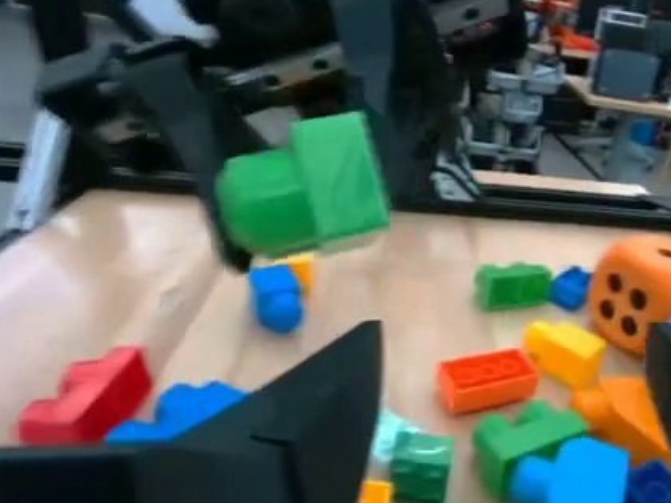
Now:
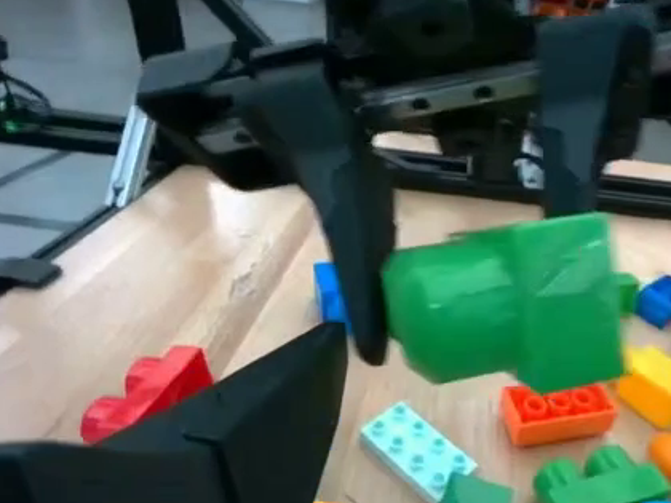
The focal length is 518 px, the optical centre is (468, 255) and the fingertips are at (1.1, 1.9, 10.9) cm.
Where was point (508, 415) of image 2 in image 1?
[445, 386]
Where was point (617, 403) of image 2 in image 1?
[541, 371]
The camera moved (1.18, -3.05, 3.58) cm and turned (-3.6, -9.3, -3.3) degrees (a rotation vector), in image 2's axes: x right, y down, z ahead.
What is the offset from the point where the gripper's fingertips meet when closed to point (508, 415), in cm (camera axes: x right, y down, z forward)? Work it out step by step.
Same point in image 1: (445, 386)
Lens distortion: small
Corrected for the turn = (445, 386) rotated by (3.6, 9.3, 3.3) degrees = (523, 353)
Shift in y = 353 - 415 = -62 px
Pixels from centre = 353 - 255 = 98 px
Depth = (focal length · move down - pixels from centre · move ahead) / shift = (518 · (-3.05) - 98 · 3.58) / (-62) = (-1579.9 - 350.84) / (-62) = -1930.74 / (-62) = 31.1 cm
Right of the camera = (x - centre x) · depth / focal length = (508 - 468) · 31.1 / 518 = 2.4 cm
Down from the camera = (y - centre y) · depth / focal length = (415 - 255) · 31.1 / 518 = 9.6 cm
From the fingertips = (right, down, depth) - fingertips = (2.4, 9.6, 31.1) - (1.1, 1.9, 10.9) = (1.3, 7.7, 20.2) cm
If I closed now, would that point be between the fingertips? no
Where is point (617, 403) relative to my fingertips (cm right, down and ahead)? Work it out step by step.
Same point in image 1: (541, 371)
Lens distortion: small
Corrected for the turn = (541, 371) rotated by (3.6, 9.3, 3.3) degrees = (622, 347)
Shift in y = 347 - 403 = -56 px
Pixels from centre = 347 - 255 = 92 px
Depth = (focal length · move down - pixels from centre · move ahead) / shift = (518 · (-3.05) - 92 · 3.58) / (-56) = (-1579.9 - 329.36) / (-56) = -1909.26 / (-56) = 34.1 cm
Right of the camera = (x - centre x) · depth / focal length = (617 - 468) · 34.1 / 518 = 9.8 cm
Down from the camera = (y - centre y) · depth / focal length = (403 - 255) · 34.1 / 518 = 9.7 cm
From the fingertips = (right, down, depth) - fingertips = (9.8, 9.7, 34.1) - (1.1, 1.9, 10.9) = (8.7, 7.8, 23.2) cm
If I closed now, would that point be between the fingertips? no
